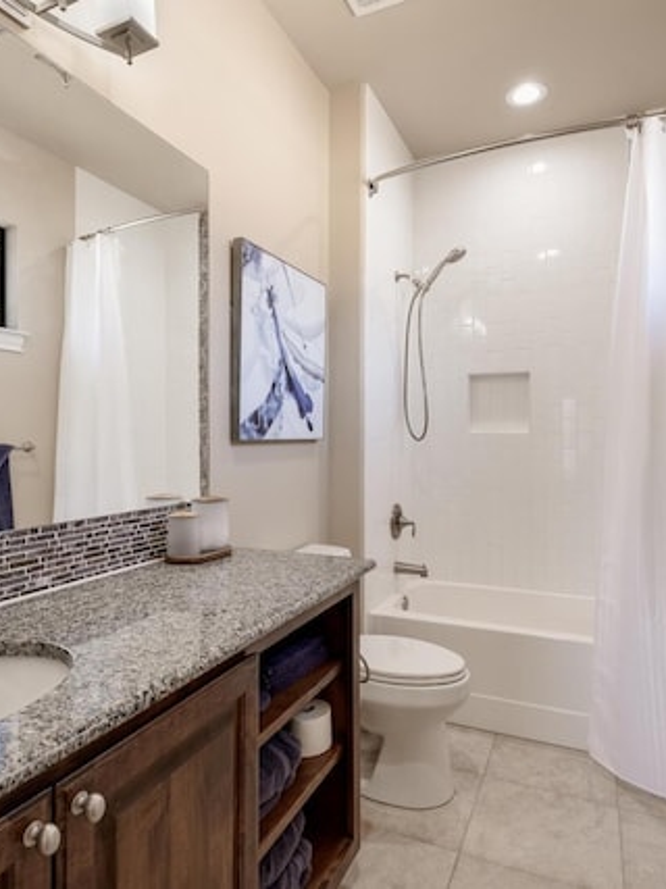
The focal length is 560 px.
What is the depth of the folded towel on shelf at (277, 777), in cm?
128.6
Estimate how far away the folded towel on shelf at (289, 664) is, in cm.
136.7
